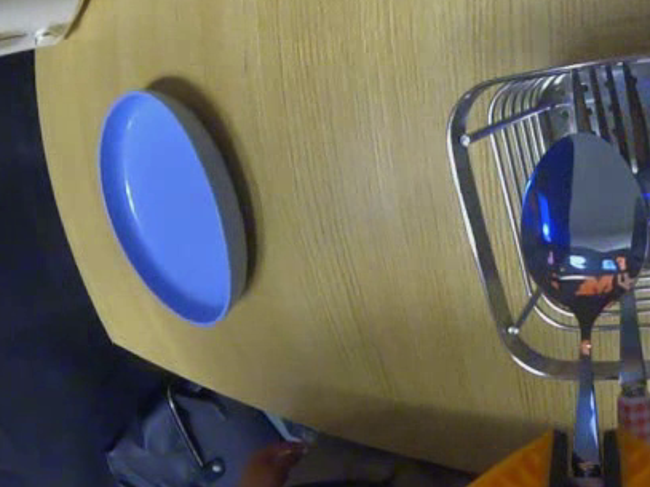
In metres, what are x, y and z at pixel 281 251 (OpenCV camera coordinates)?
(-0.031, 0.006, 0.374)

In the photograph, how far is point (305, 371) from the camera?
423mm

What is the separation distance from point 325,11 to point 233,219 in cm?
16.3

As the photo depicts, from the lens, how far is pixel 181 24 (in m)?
0.364

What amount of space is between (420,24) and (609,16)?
0.304 ft

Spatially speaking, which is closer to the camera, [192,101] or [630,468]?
[630,468]

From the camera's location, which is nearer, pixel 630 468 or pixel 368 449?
pixel 630 468

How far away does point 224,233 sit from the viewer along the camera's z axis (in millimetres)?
353

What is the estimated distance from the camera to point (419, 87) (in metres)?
0.248

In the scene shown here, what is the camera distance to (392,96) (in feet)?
0.857

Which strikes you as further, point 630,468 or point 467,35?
point 467,35

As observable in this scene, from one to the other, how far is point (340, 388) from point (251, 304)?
103 mm

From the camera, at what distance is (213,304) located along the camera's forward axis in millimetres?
445

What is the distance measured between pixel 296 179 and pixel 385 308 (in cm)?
10.8

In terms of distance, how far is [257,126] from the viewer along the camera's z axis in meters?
0.340

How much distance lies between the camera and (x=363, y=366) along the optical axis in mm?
371

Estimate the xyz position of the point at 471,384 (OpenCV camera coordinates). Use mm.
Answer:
(86, 102, 311)

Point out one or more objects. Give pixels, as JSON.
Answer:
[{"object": "single square wire cutlery holder", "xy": [494, 230]}]
